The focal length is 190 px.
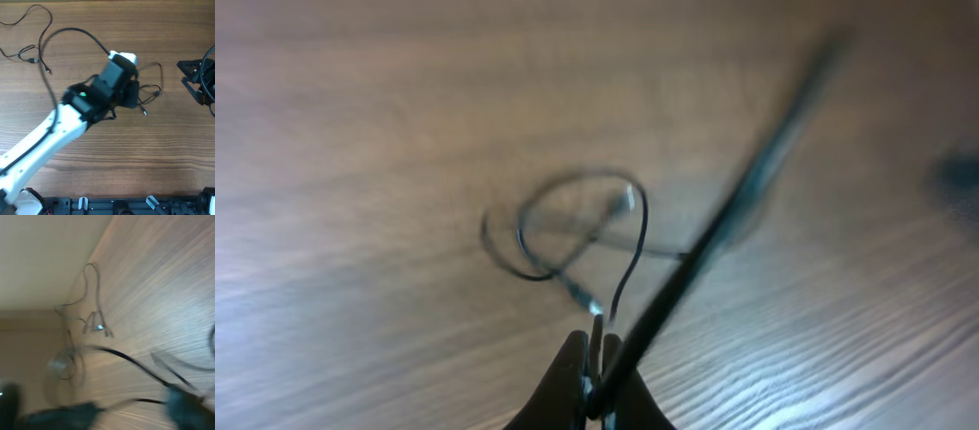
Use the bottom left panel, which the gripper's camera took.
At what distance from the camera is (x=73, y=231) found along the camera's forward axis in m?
0.564

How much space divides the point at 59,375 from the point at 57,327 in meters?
0.261

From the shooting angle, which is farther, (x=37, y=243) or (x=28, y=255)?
(x=28, y=255)

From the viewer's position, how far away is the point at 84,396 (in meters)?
0.826

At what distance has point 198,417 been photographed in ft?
0.235

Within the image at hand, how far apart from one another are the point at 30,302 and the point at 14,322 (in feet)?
0.544

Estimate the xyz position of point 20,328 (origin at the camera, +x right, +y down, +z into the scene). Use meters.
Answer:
(-0.461, 0.033, 0.999)

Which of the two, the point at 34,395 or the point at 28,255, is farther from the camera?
the point at 34,395

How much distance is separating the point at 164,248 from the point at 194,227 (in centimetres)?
6.7

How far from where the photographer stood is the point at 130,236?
1.512 ft

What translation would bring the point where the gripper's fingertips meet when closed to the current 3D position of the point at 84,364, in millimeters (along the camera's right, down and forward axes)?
(-91, 138, 708)

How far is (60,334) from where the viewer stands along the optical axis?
1.072m

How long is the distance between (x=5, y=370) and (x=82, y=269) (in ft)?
2.012

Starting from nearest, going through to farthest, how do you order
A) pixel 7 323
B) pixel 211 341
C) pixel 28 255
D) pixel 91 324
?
1. pixel 211 341
2. pixel 28 255
3. pixel 91 324
4. pixel 7 323

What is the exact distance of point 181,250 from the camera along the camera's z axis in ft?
1.095

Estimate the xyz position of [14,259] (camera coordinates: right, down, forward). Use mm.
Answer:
(-308, -209, 621)

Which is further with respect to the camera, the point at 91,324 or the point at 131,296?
the point at 91,324

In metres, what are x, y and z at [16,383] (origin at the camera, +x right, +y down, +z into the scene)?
(-0.439, 0.297, 0.912)

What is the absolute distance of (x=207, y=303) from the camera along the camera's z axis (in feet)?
0.977

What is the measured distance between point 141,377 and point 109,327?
0.188 metres

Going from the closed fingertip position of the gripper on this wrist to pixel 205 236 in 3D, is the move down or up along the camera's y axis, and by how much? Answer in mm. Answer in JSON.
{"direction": "up", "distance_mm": 162}

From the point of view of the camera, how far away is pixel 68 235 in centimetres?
57.5

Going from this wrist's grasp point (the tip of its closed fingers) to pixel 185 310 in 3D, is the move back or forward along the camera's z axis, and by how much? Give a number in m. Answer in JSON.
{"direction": "forward", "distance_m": 0.240}

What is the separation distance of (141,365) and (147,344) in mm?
56

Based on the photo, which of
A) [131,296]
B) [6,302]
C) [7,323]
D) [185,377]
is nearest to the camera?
[185,377]

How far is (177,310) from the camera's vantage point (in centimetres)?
34.9

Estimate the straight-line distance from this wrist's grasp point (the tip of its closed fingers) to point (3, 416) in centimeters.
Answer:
4.1
